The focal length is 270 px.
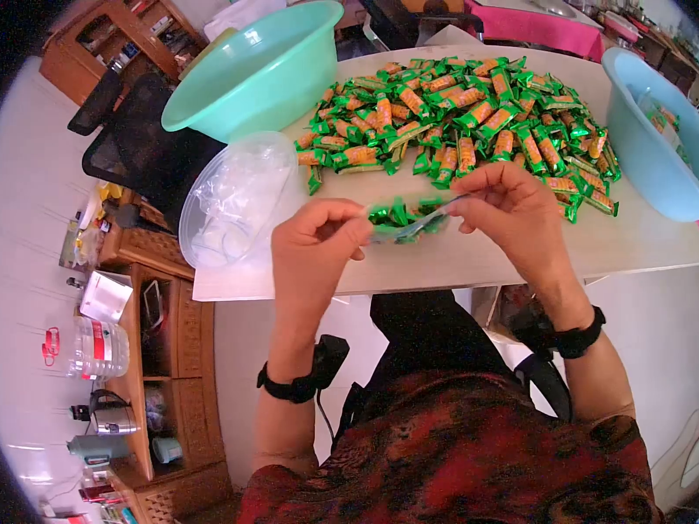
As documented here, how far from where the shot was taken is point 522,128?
0.906 ft

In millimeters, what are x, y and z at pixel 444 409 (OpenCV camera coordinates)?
(128, 204, 313)

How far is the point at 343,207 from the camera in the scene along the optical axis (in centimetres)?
22.8

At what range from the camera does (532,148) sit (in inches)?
11.02

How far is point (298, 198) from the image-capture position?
0.41m

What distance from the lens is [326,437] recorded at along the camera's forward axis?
0.36 meters

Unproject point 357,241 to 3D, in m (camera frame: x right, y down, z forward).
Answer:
(0.007, -0.017, 0.229)

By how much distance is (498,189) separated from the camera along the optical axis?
20.7 centimetres

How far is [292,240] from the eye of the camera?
0.696ft

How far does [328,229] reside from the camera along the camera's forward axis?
24.5cm

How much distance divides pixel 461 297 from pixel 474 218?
83.6 centimetres

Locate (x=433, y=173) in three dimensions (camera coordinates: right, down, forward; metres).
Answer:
(0.121, -0.132, 0.367)

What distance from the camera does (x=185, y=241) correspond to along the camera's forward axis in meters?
0.37
